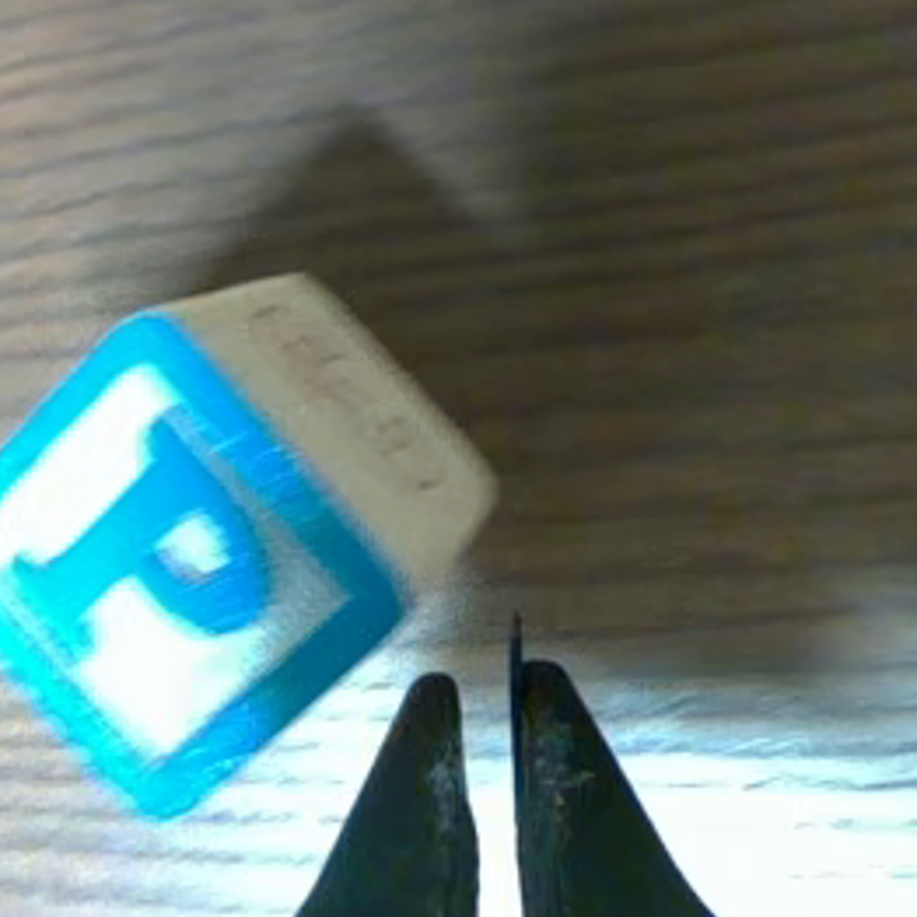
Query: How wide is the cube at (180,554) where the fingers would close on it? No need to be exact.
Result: About 40 mm.
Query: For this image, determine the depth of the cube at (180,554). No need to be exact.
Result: About 81 mm.
